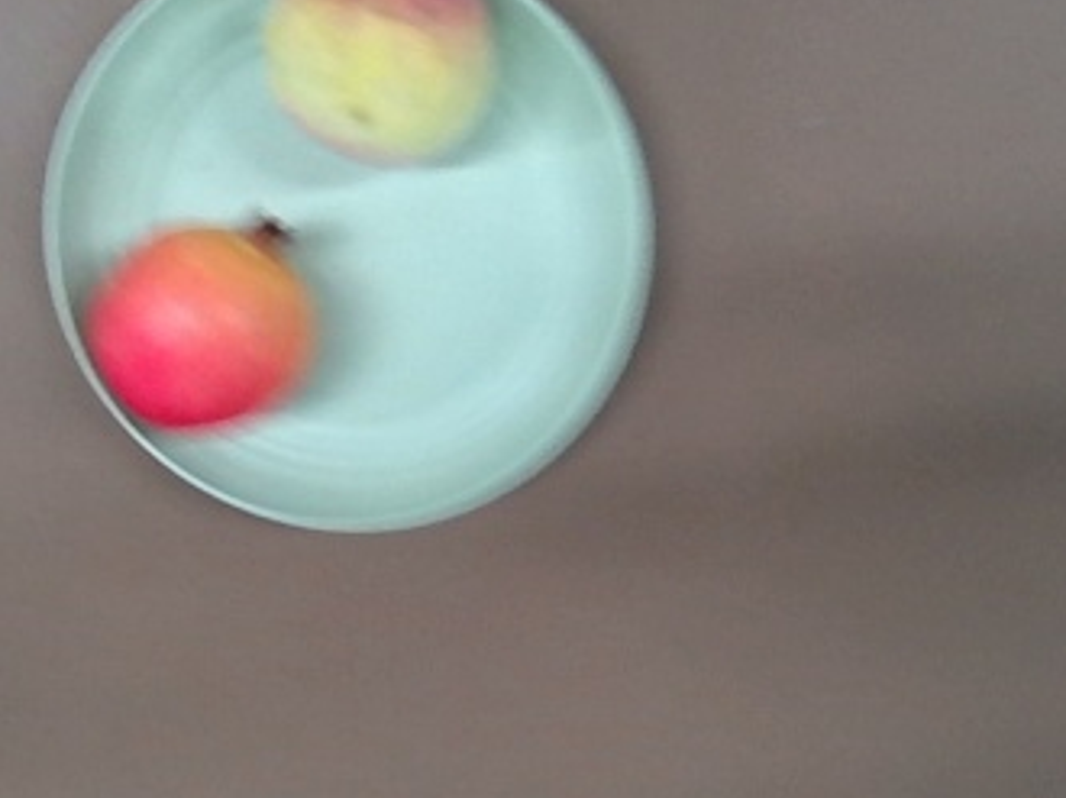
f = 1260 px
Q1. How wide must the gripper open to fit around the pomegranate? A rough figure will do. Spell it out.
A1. eight centimetres

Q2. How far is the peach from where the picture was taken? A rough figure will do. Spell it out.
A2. forty-one centimetres

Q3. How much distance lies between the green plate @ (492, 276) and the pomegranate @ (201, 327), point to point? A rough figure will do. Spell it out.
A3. thirteen centimetres

